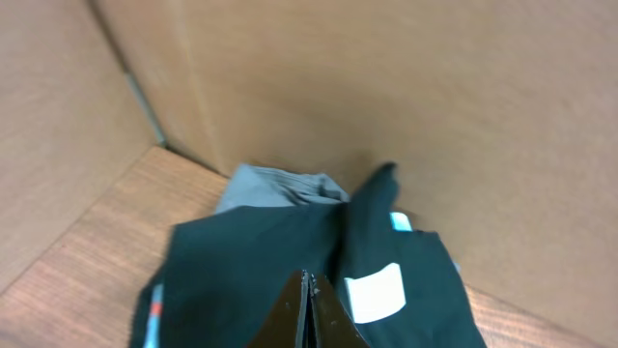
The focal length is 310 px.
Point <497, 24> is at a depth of 0.157 metres.
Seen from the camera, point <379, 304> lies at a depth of 0.211 metres.
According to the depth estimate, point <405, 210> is 0.326 metres from the camera.
